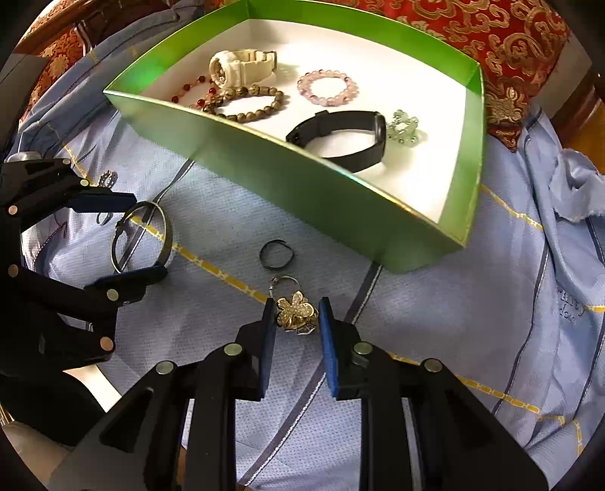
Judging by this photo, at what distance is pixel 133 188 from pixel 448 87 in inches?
12.36

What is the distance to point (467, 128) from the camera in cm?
11.8

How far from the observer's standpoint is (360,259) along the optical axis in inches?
5.72

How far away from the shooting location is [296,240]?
0.150 meters

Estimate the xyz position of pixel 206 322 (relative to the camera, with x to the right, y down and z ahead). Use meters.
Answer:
(-0.059, 0.049, 0.135)

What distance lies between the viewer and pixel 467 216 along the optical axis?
0.076 m

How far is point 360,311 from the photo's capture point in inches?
5.34

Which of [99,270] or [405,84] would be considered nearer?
[99,270]

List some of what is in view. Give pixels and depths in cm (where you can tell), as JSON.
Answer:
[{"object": "thin silver ring", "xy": [283, 281]}, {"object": "red patterned cushion", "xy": [510, 45]}, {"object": "dark ring", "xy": [277, 253]}, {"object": "gold flower brooch", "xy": [296, 312], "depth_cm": 11.7}, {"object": "green box", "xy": [340, 196], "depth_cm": 9.6}]

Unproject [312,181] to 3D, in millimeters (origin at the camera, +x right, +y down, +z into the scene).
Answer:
(5, -28, 97)

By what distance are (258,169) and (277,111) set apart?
9.9 centimetres

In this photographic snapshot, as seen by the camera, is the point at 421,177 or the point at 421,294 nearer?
the point at 421,294

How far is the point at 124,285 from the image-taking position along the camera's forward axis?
0.104m

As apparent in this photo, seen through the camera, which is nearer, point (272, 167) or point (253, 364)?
point (253, 364)

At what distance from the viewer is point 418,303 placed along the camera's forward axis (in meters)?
0.135

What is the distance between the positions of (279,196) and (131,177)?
150 millimetres

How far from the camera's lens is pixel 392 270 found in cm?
13.9

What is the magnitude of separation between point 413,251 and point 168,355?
16.1cm
